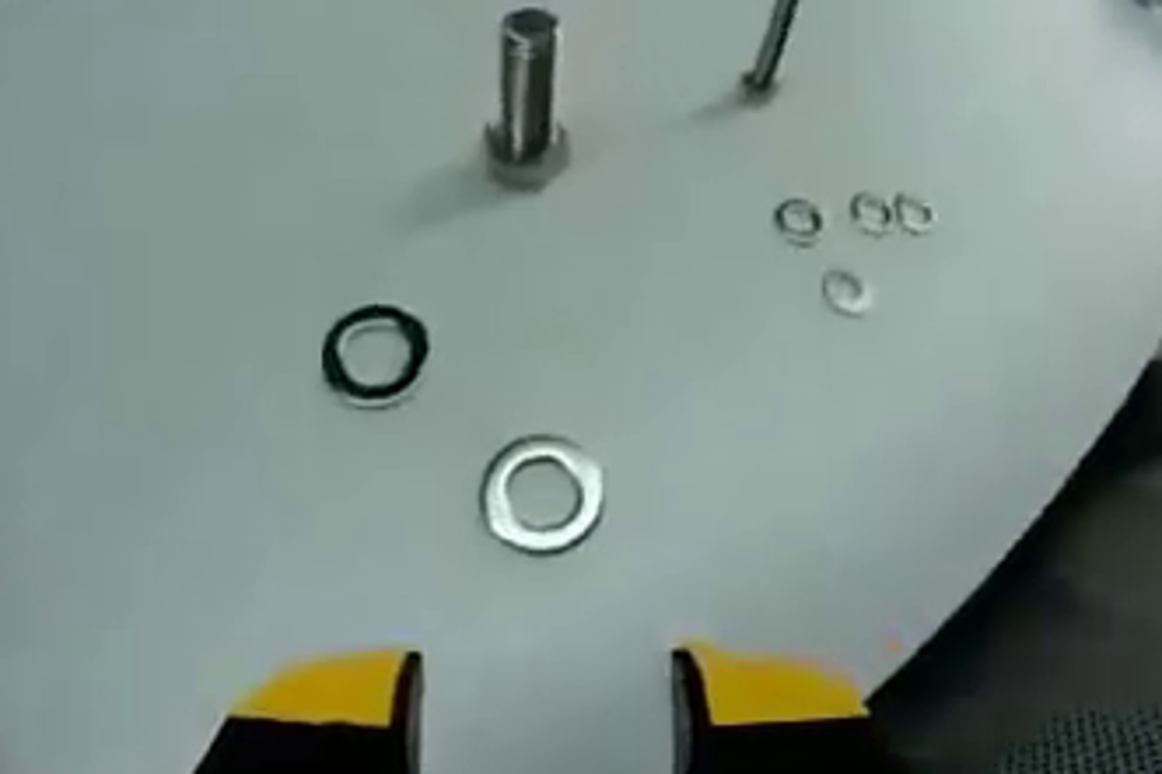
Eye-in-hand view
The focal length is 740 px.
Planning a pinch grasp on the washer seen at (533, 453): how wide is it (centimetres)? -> 3.6 cm
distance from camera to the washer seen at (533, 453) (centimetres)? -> 22.3 cm
